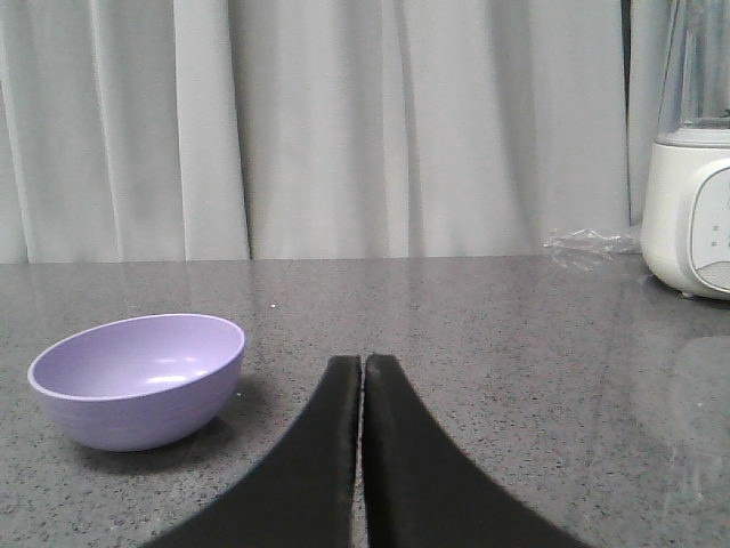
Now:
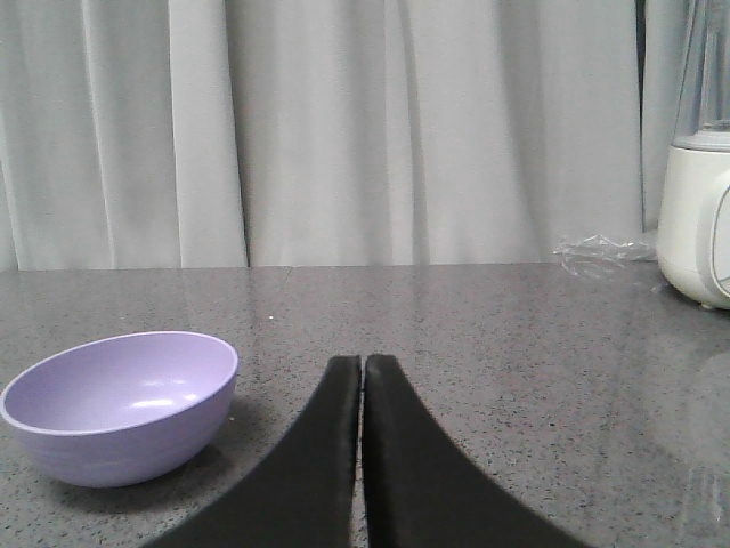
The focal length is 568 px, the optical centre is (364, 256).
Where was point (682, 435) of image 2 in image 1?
[654, 407]
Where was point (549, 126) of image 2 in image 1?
[539, 124]
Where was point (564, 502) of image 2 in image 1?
[542, 463]
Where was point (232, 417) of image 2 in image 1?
[238, 392]
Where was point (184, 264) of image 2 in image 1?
[189, 257]
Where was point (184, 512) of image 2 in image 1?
[197, 473]
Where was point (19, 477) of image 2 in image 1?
[45, 445]
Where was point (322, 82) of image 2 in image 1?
[321, 82]
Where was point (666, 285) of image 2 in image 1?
[651, 276]
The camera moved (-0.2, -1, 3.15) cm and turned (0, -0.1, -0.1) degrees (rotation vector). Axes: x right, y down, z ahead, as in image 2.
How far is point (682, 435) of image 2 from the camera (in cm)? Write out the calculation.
In image 1: (654, 407)
Lens distortion: small
Without the rotation = (654, 407) rotated by (0, 0.1, 0.1) degrees = (655, 408)
Shift in x = 655 − 682 = -27 px
Pixels from centre = 655 − 364 = 291 px
Depth = (focal length × move right − pixels from centre × move ahead) / shift = (568 × (-0.2) − 291 × 3.15) / (-27) = (-113.6 − 916.65) / (-27) = -1030.25 / (-27) = 38.2 cm
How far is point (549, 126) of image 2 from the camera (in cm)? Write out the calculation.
In image 1: (539, 124)
Lens distortion: small
Without the rotation = (539, 124) rotated by (0, 0.1, 0.1) degrees = (540, 124)
Shift in x = 540 − 549 = -9 px, too small to triangulate
Depth ≈ 78.7 cm
